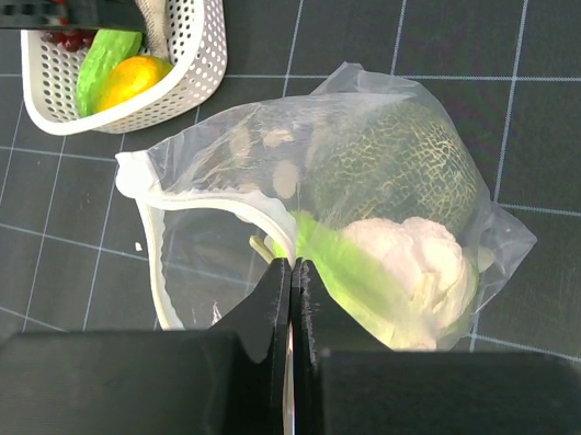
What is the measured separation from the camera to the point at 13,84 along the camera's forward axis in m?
0.626

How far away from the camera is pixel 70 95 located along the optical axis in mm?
516

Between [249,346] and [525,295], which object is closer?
[249,346]

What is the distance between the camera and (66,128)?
1.420ft

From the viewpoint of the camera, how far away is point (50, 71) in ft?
1.643

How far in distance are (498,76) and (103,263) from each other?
1.519 ft

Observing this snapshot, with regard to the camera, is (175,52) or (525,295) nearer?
(525,295)

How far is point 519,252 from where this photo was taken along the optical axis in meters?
0.336

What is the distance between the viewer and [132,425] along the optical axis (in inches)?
1.18

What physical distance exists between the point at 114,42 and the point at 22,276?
0.327 meters

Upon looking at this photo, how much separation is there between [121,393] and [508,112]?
38.9cm

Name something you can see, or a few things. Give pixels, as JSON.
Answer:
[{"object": "white cauliflower", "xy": [413, 266]}, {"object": "dark green melon", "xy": [386, 162]}, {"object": "zip-top bag", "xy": [276, 162]}, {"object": "zipper", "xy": [150, 241]}]

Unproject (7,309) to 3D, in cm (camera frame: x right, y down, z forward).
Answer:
(-37.6, 12.2, 57.2)

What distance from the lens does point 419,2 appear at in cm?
39.6

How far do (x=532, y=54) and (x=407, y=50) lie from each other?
105 millimetres

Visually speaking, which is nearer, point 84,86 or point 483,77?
point 483,77

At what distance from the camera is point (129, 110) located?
412mm

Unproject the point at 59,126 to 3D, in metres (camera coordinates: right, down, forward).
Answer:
(-0.234, -0.092, 0.437)
